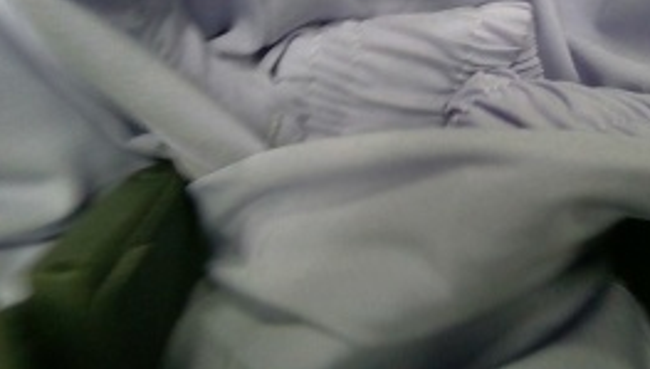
Range to the spot at (586, 214) (inches)?
Answer:
2.8 inches
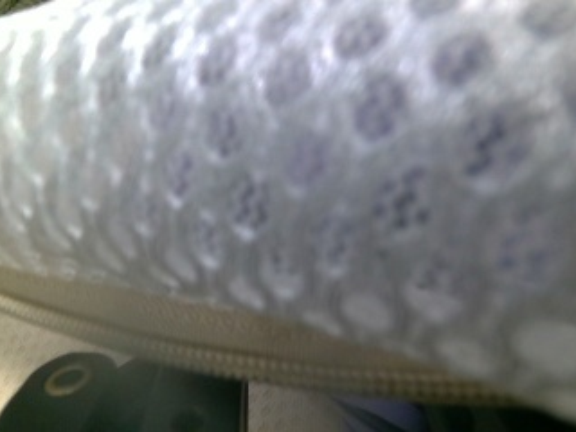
Range to the spot at (72, 380) (inches)?
Answer:
2.4 inches
